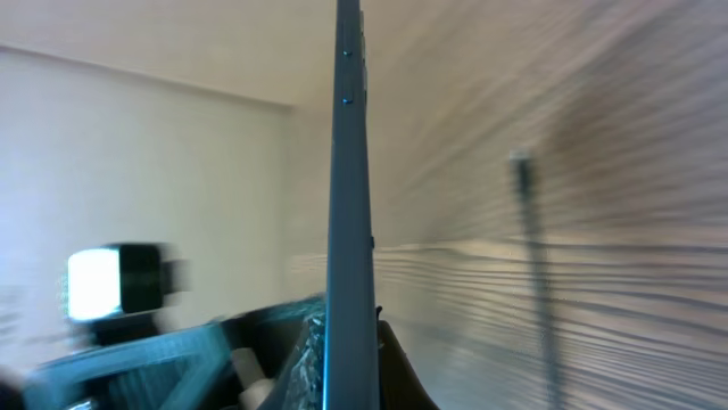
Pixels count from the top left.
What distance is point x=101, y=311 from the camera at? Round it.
It's roughly 8 in from the lens.
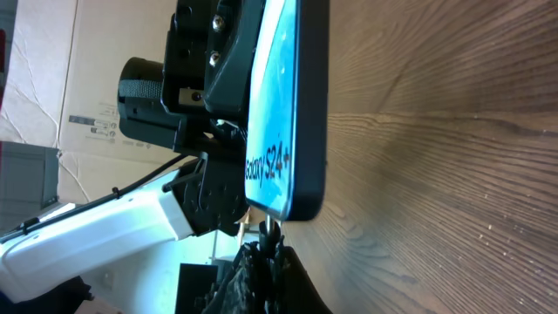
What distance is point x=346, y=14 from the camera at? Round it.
It's roughly 22 in from the lens.
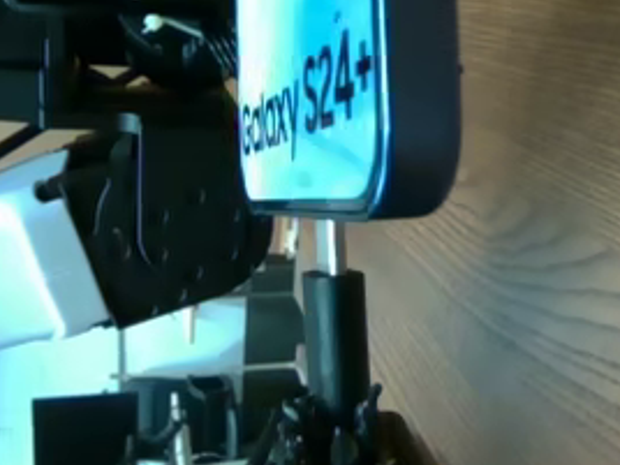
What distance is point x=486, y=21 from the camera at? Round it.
It's roughly 16 in from the lens.
